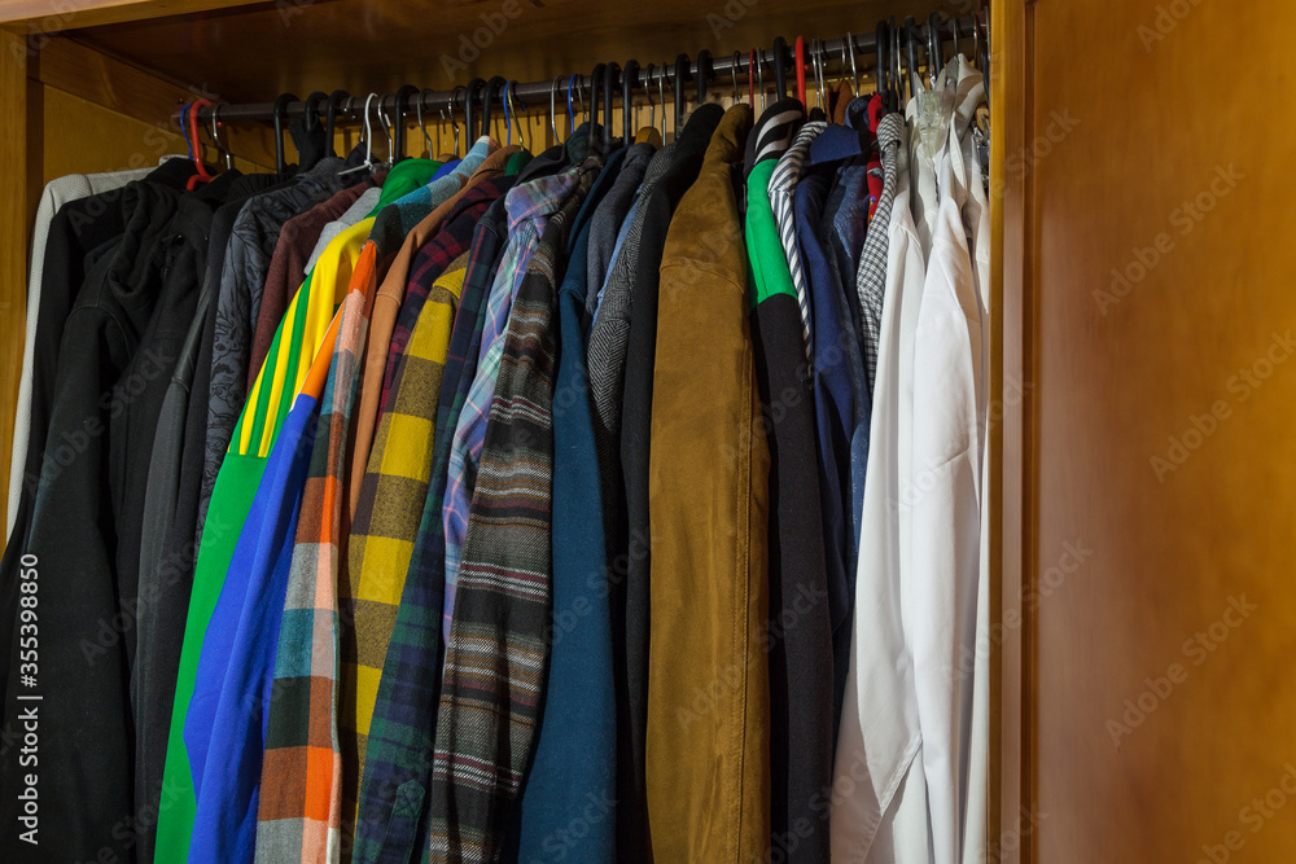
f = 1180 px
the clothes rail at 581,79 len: 0.9 m
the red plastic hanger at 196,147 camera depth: 1.3 m
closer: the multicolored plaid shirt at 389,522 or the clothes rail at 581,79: the multicolored plaid shirt
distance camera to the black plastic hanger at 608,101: 1.2 m
